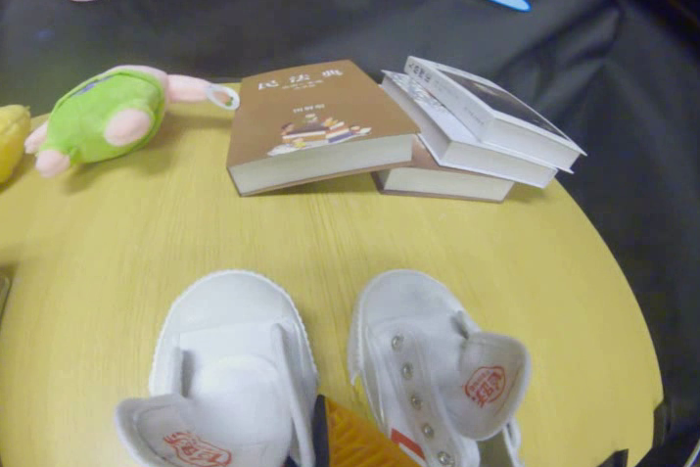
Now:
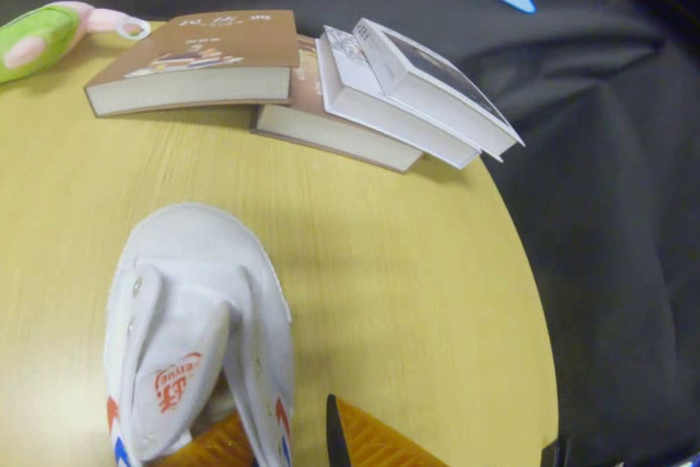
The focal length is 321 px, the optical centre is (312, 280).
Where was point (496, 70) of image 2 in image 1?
[524, 75]
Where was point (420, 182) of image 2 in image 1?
[515, 207]
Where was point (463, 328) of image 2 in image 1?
[580, 323]
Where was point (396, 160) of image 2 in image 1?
[495, 193]
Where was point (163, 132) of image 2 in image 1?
[311, 203]
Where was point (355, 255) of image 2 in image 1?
[496, 281]
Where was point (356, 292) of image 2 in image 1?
[505, 311]
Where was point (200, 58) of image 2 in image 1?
[329, 130]
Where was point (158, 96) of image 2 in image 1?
[302, 171]
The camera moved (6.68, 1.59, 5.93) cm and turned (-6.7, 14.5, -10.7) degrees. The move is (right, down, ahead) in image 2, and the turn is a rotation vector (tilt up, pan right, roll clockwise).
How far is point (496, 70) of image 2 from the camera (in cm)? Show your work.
In image 1: (524, 75)
Lens distortion: too large to triangulate
Depth by eye ≈ 48.8 cm
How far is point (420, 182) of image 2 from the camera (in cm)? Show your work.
In image 1: (515, 207)
Lens distortion: too large to triangulate
Depth by eye ≈ 30.9 cm
